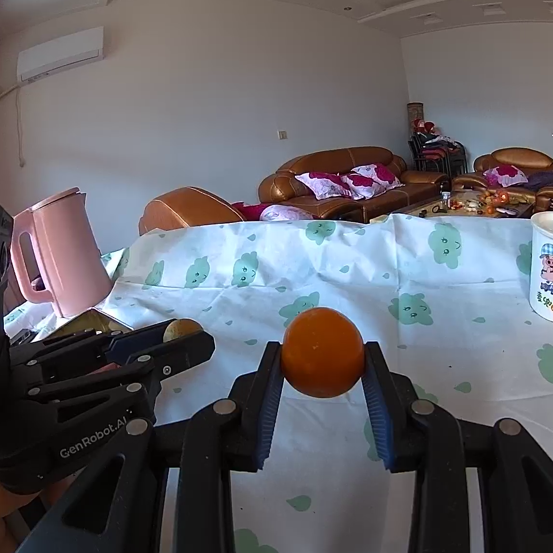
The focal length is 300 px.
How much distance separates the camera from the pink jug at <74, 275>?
About 39.0 centimetres.

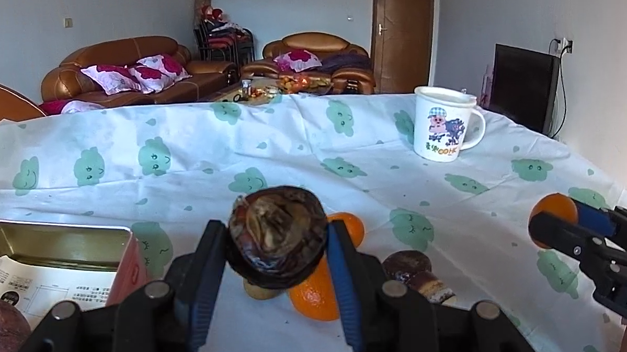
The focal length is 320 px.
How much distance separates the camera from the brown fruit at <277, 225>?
About 10.8 centimetres.

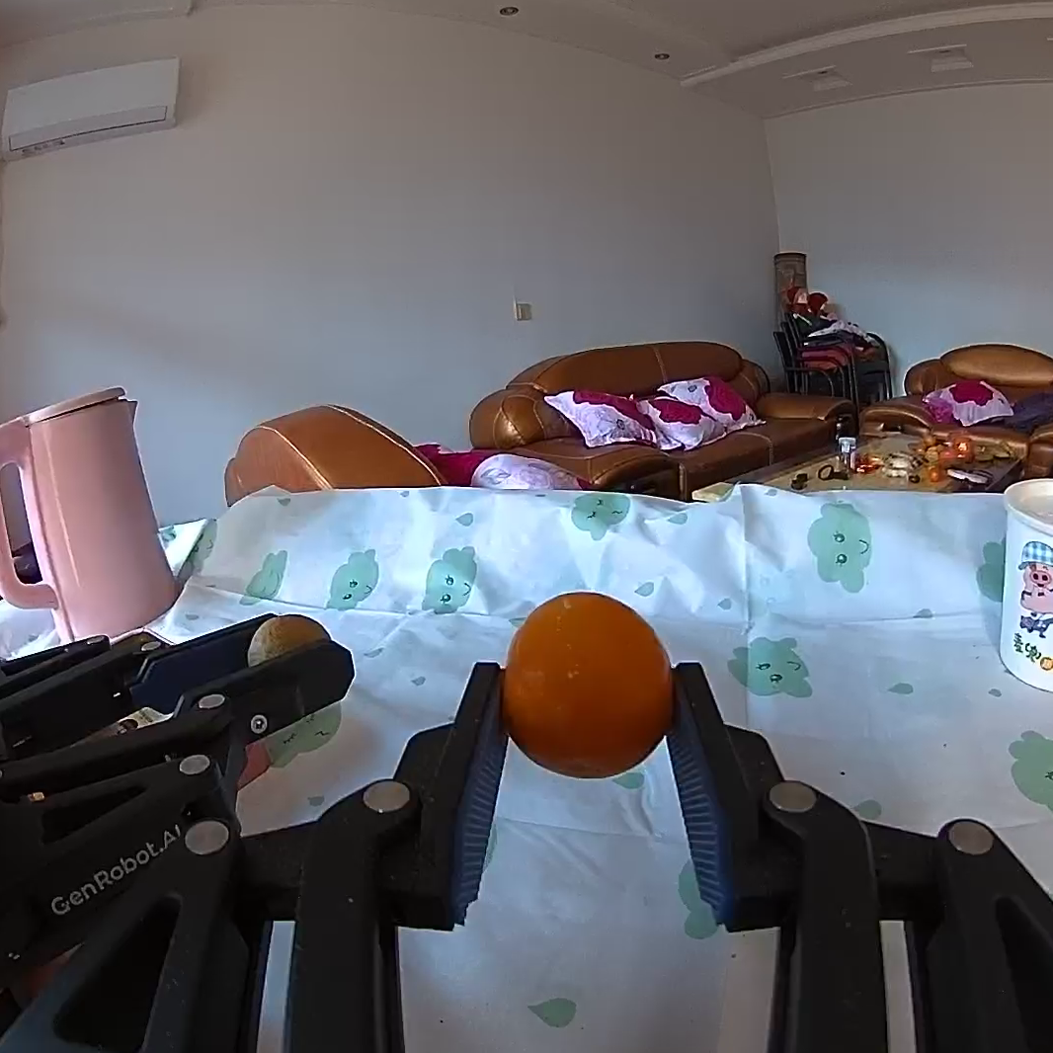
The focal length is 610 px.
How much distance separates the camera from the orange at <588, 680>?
About 10.6 centimetres.

